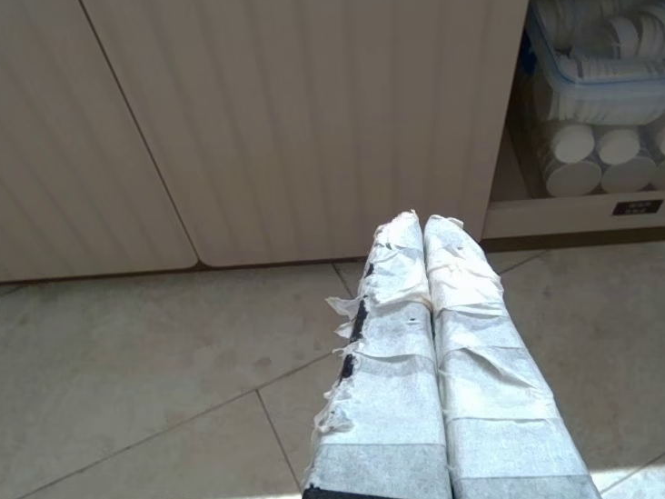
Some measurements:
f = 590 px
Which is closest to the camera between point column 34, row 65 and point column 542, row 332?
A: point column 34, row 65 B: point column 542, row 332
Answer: A: point column 34, row 65
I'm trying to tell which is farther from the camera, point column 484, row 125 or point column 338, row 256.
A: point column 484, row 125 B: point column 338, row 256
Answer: B: point column 338, row 256
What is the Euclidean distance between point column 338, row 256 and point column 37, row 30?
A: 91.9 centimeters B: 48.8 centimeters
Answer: B: 48.8 centimeters
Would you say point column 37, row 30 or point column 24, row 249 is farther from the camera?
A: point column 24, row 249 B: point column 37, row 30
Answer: A: point column 24, row 249
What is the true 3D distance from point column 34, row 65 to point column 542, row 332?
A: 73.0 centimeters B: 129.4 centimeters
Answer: A: 73.0 centimeters
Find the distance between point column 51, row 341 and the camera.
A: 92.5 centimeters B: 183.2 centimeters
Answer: A: 92.5 centimeters
